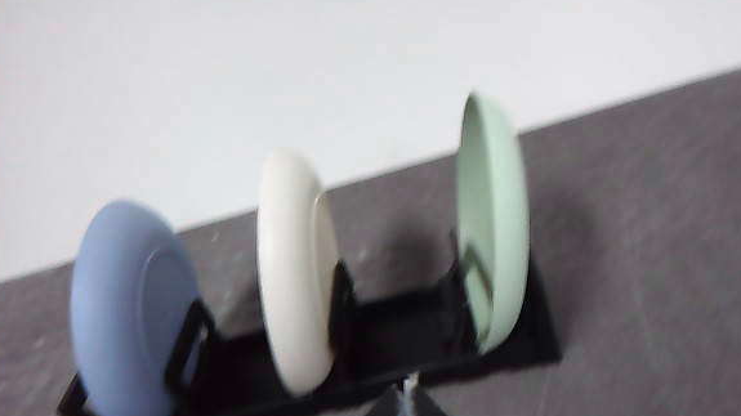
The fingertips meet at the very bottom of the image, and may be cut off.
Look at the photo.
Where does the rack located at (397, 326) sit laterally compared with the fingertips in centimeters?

For the rack: 0.8 cm to the left.

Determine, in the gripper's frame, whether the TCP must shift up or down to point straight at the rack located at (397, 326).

For pointing at the rack located at (397, 326), the required vertical shift in the gripper's frame is down.

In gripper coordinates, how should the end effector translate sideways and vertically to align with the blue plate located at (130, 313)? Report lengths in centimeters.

It's 20.1 cm to the left and 9.8 cm down in the gripper's frame.

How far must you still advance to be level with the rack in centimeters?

That'd be 37.6 cm.

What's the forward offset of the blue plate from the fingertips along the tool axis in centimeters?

That'd be 27.5 cm.

